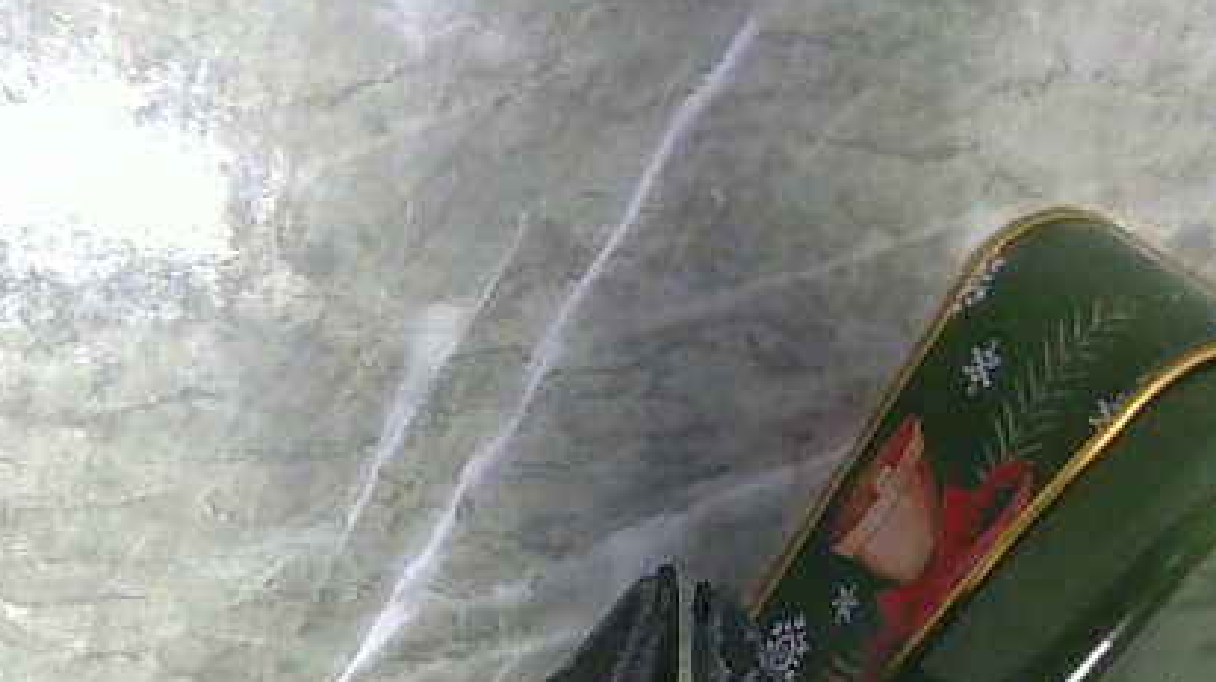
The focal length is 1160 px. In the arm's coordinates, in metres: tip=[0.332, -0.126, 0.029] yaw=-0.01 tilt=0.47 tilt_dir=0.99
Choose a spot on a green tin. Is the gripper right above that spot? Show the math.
Green tin: at (1143, 565)
Spot straight below the gripper: (654, 530)
Gap right in the picture ≈ 0.039 m
Gap up in the picture ≈ 0.023 m (measured parallel to the ground, though from here the point appears below the landing spot)
Picture right, in the arm's axes = (cos(yaw), sin(yaw)) = (cos(-0.01), sin(-0.01)) = (1.000, -0.010)
Picture up, in the arm's axes = (-sin(yaw), cos(yaw)) = (0.010, 1.000)
Move = gap right × picture right + gap up × picture up = 0.039 × (1.000, -0.010) + 0.023 × (0.010, 1.000) = (0.039, 0.023) m
New position = tip + move = (0.332, -0.126) + (0.039, 0.023) = (0.371, -0.103) m
Length of the move = √(0.039² + 0.023²) = 0.045 m
Lined up (within 0.02 m)? 0.045 ≥ 0.02, so no
